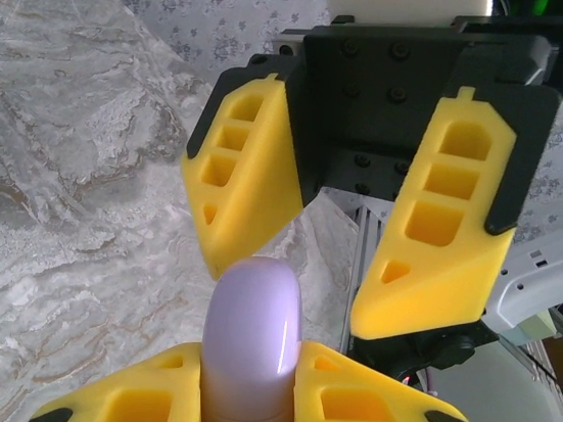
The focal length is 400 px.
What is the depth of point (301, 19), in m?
0.59
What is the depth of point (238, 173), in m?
0.12
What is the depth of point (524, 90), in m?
0.10
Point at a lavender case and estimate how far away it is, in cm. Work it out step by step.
Pixel: (251, 315)
Edges: (201, 356), (296, 363)
Size in pixels = √((296 - 201)² + (363 - 356)²) = 95 px
True size ≈ 1.8 cm
Depth = focal length × true size / size in pixels = 400 × 1.8 / 95 = 7.6 cm
